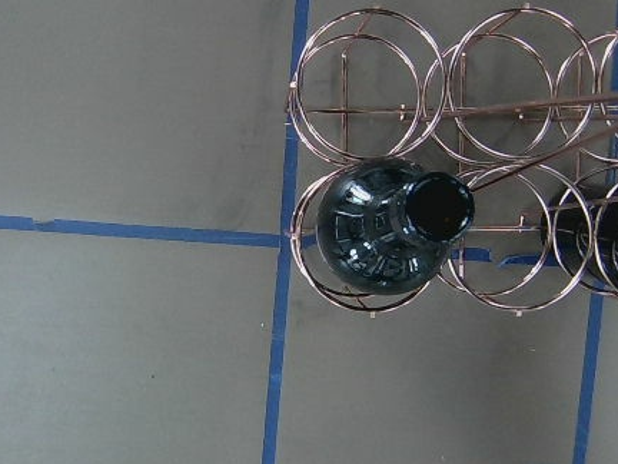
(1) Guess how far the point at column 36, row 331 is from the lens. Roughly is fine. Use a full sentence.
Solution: Seen from the camera, the point at column 36, row 331 lies at a depth of 19 in.
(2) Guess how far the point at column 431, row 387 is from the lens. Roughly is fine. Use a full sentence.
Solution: Seen from the camera, the point at column 431, row 387 lies at a depth of 20 in.
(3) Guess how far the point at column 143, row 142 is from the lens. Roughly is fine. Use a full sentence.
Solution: Seen from the camera, the point at column 143, row 142 lies at a depth of 19 in.
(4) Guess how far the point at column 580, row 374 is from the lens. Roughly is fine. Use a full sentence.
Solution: Seen from the camera, the point at column 580, row 374 lies at a depth of 20 in.
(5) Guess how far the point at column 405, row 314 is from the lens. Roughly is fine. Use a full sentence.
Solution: Seen from the camera, the point at column 405, row 314 lies at a depth of 20 in.
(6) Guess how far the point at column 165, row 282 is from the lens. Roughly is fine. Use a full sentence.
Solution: Seen from the camera, the point at column 165, row 282 lies at a depth of 19 in.
